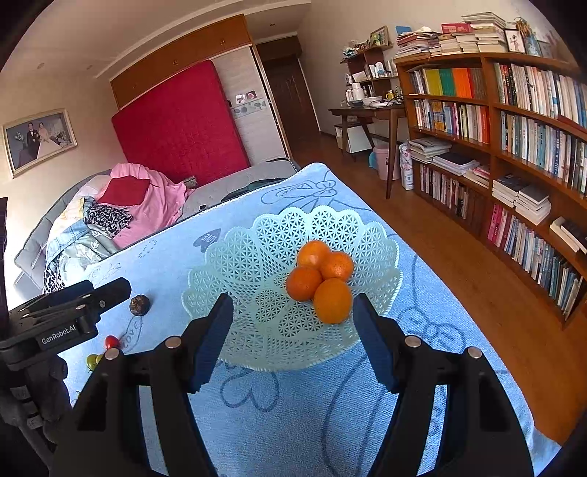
what depth is the basket @ (257, 257) at
No need to be exact. 29 centimeters
Quick one: depth of the spot at pixel (272, 152)? No need to be exact. 328 centimeters
quick check: the spot at pixel (132, 110) or the spot at pixel (464, 208) closer to cam? The spot at pixel (464, 208)
Along the viewing direction, how far away is the spot at pixel (482, 207)? No need to be exact. 99 centimeters
camera to the spot at pixel (385, 165) distance pls
No need to be exact. 197 centimeters
what is distance of the spot at pixel (153, 163) to the camera
No need to be exact. 274 centimeters
How far does the spot at pixel (452, 146) lie from the point of view of this shot? No need to be exact. 125 centimeters
Judging from the image, how far is the basket @ (257, 257) from the spot at pixel (153, 163)? No need to be exact. 335 centimeters
